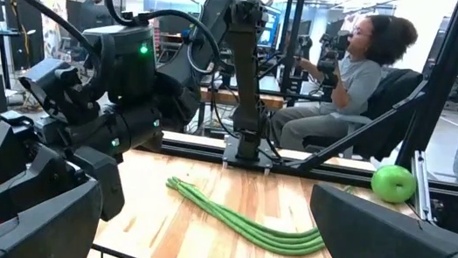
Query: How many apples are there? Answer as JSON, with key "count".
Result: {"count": 1}
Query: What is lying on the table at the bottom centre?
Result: It is a bunch of long green beans.
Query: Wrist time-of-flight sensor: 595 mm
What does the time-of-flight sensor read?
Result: The time-of-flight sensor reads 595 mm.
Query: Which one is less deep in the scene, the person at (351, 75) or the beans at (256, 224)?
Result: the beans
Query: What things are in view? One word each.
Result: beans, apple, robot, person, chair, table
Query: Can you estimate how wide the apple at (393, 182) actually is? Round it. Write numbers in words.
Result: three inches
